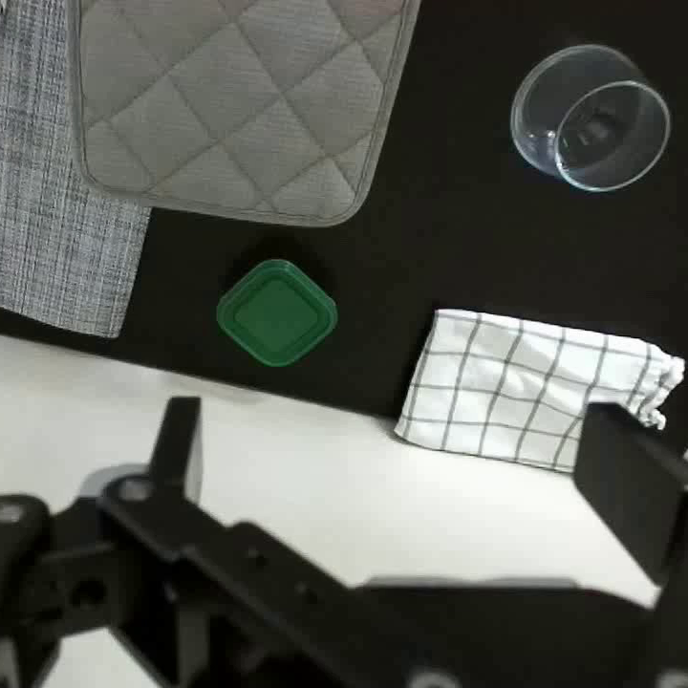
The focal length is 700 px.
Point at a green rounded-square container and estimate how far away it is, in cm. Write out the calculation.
Location: (275, 309)
Edges: (241, 279), (312, 349)
Apparent size = sqrt((312 - 241)^2 + (349 - 279)^2) = 100 px
True size: about 9.2 cm
Distance = focal length * true size / apparent size = 700 * 9.2 / 100 = 64.4 cm
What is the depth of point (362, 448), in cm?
69.0
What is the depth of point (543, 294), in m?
0.627
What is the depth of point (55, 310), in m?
0.673
